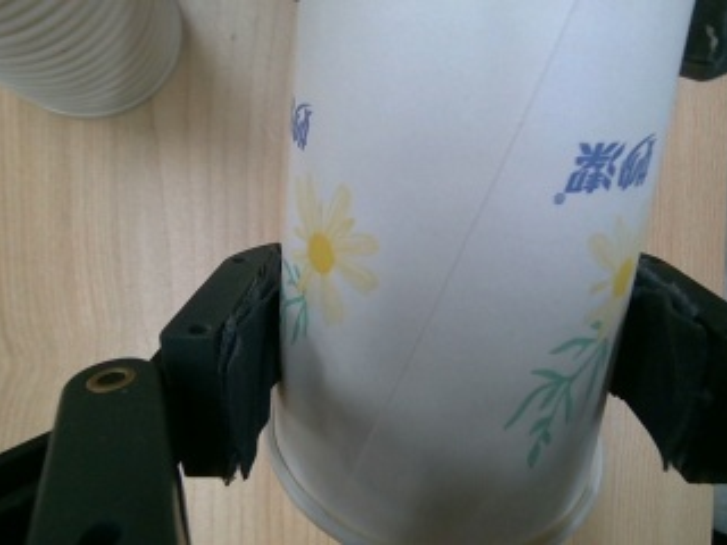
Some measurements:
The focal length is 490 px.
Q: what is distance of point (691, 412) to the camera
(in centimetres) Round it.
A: That's 7 centimetres.
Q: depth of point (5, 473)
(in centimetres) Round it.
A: About 7 centimetres.
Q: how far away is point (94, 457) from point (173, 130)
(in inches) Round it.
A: About 7 inches apart.
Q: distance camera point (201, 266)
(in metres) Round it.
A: About 0.20 metres.
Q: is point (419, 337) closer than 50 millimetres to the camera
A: no
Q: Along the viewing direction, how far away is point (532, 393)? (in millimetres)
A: 73 millimetres.
